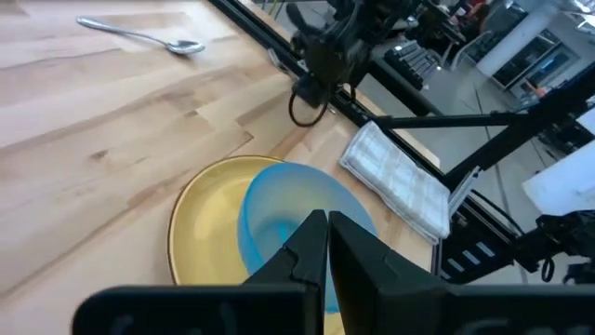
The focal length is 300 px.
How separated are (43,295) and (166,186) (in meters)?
0.153

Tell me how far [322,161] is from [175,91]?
0.901 ft

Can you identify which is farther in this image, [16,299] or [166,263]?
[166,263]

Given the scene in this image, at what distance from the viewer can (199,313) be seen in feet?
0.116

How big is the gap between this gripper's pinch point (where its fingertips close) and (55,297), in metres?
0.264

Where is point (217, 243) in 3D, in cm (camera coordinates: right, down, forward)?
(-9.5, 8.2, 34.2)

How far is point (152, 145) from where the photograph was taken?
38.7 centimetres

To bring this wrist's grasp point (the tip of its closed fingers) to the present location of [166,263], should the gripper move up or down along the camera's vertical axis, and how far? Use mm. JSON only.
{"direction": "down", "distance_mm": 75}

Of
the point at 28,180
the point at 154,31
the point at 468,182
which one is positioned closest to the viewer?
the point at 28,180

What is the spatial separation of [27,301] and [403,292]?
0.308m

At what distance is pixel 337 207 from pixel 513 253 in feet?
1.923

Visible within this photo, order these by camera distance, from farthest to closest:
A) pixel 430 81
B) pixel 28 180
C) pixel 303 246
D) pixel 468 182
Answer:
pixel 430 81
pixel 468 182
pixel 28 180
pixel 303 246

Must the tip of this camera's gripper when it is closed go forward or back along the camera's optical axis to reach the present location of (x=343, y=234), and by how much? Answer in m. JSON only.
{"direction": "back", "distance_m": 0.026}

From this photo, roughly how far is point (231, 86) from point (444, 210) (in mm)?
496

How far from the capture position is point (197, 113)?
1.529 ft

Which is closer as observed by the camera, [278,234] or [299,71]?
[278,234]

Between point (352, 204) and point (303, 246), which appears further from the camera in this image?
point (352, 204)

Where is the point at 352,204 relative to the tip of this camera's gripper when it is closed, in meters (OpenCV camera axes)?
(0.059, 0.024, 0.287)

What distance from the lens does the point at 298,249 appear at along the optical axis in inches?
2.87

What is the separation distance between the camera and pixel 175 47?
20.97 inches

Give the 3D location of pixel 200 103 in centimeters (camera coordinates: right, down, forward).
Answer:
(-16.1, -10.9, 48.4)

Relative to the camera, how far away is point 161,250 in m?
0.310

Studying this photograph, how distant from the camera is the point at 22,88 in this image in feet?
1.121

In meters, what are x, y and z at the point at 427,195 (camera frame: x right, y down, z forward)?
(0.266, 0.051, 0.629)

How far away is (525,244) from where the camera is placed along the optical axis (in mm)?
717

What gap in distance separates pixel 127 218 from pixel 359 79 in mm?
675

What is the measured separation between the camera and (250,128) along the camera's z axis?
511mm
